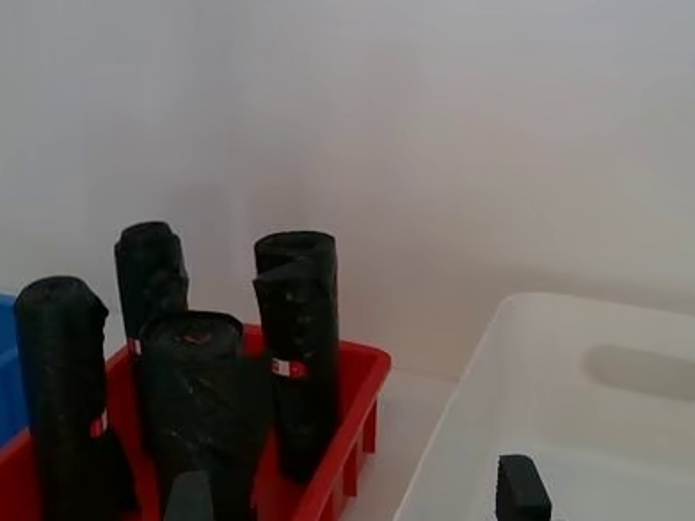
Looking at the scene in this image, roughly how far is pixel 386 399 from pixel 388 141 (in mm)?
200

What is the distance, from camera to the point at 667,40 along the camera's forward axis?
430mm

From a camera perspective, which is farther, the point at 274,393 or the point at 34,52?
the point at 34,52

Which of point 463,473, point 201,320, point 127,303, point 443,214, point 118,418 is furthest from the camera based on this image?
point 443,214

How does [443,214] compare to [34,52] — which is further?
[34,52]

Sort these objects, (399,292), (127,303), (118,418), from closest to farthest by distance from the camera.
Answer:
(127,303), (118,418), (399,292)

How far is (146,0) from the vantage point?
53.6 centimetres

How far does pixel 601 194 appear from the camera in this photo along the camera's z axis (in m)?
0.48

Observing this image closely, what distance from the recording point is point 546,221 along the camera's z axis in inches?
19.75

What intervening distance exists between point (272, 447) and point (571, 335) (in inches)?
8.38

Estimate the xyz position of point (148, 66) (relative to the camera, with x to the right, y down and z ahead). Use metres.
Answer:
(-0.159, -0.155, 0.559)

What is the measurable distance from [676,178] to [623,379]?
0.14 meters

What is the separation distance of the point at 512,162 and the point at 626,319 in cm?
13.1

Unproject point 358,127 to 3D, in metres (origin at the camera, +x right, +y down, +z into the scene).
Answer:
(0.008, -0.099, 0.521)

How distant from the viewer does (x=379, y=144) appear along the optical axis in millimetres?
521

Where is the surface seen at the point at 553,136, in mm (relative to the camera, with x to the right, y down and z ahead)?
(140, -84, 477)

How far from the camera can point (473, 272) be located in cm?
53.7

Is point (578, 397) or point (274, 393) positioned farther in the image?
point (578, 397)

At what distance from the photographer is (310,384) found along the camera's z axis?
41.9cm

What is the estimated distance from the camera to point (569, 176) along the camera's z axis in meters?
0.48

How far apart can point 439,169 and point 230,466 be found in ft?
0.94

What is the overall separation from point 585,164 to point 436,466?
0.829ft

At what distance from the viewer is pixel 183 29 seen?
1.760ft
